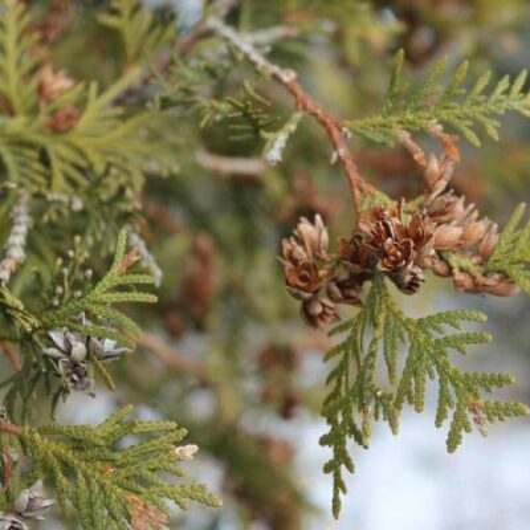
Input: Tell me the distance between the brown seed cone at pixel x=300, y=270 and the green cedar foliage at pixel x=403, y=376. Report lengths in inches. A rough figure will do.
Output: About 1in
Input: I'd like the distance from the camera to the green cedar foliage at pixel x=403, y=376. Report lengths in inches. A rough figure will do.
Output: About 10in
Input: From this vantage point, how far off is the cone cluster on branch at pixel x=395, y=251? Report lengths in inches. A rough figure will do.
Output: About 10in
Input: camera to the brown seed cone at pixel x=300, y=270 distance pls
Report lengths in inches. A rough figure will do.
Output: About 11in
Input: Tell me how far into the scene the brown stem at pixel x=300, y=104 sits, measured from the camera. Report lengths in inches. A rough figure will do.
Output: About 12in
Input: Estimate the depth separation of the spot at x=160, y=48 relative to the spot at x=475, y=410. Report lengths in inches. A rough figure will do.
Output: About 4in
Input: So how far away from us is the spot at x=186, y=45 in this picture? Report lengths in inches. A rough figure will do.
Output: About 14in
